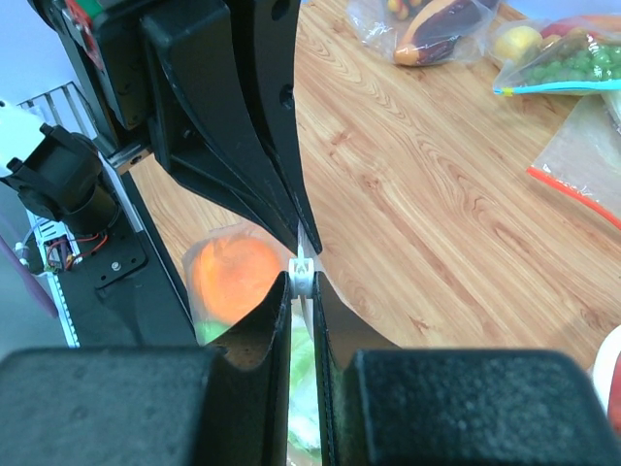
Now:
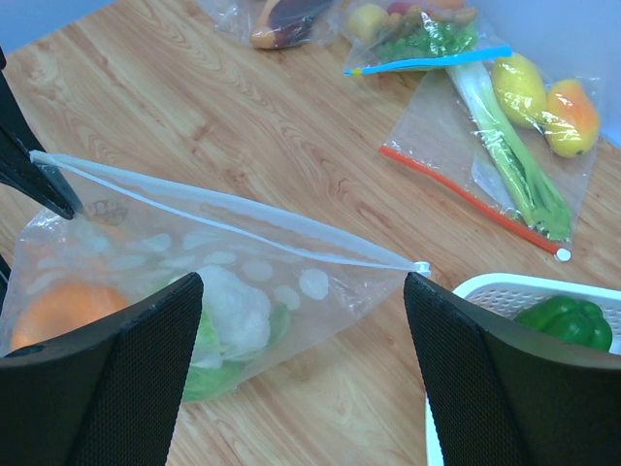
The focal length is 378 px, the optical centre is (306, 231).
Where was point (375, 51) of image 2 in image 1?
[524, 73]
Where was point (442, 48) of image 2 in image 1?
[608, 71]
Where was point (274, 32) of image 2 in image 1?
[418, 50]
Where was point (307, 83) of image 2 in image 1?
[446, 100]
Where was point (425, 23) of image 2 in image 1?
[591, 46]
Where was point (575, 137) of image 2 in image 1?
out of view
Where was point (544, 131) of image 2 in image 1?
out of view
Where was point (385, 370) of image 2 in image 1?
hidden
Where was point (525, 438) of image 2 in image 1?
on the gripper
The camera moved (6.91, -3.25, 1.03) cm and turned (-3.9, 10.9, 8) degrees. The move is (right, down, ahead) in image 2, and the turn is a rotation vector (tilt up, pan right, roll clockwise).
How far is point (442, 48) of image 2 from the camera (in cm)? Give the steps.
In image 1: (608, 71)
Lens distortion: small
Without the rotation = (608, 71) rotated by (3.9, -10.9, -8) degrees = (489, 28)
Shift in x = 489 - 442 = 47 px
Pixels from centre = 489 - 306 = 183 px
Depth = (focal length * move right - pixels from centre * move ahead) / shift = (378 * 6.91 - 183 * 1.03) / 47 = (2611.98 - 188.49) / 47 = 2423.49 / 47 = 51.6 cm
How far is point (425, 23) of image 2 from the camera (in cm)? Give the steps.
In image 1: (591, 46)
Lens distortion: small
Without the rotation = (591, 46) rotated by (3.9, -10.9, -8) degrees = (473, 4)
Shift in x = 473 - 425 = 48 px
Pixels from centre = 473 - 306 = 167 px
Depth = (focal length * move right - pixels from centre * move ahead) / shift = (378 * 6.91 - 167 * 1.03) / 48 = (2611.98 - 172.01) / 48 = 2439.97 / 48 = 50.8 cm
